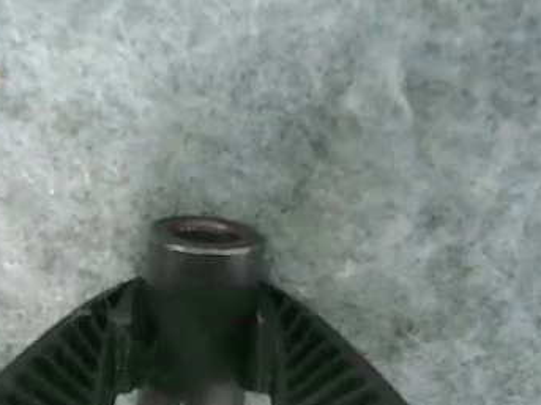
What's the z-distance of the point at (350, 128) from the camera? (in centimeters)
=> 12.2 cm
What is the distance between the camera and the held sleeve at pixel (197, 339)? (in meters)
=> 0.113 m
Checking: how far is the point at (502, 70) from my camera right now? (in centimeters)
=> 12.2 cm
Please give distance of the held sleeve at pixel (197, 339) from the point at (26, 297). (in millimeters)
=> 35 mm
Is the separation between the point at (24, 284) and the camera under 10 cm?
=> no
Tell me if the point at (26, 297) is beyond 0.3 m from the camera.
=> no
